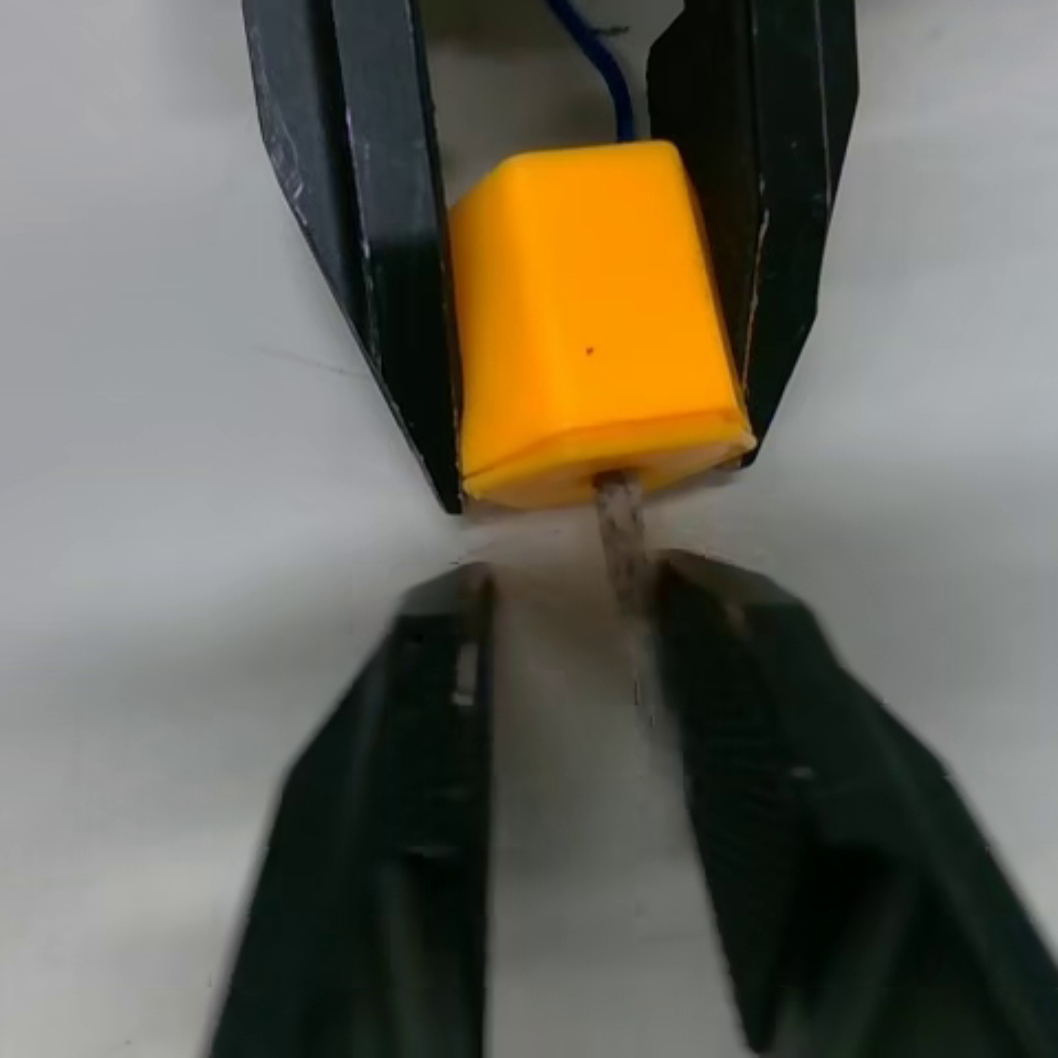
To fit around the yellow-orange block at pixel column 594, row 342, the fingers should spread 2.5 centimeters.
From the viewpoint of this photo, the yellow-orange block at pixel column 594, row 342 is 8.0 centimeters away.
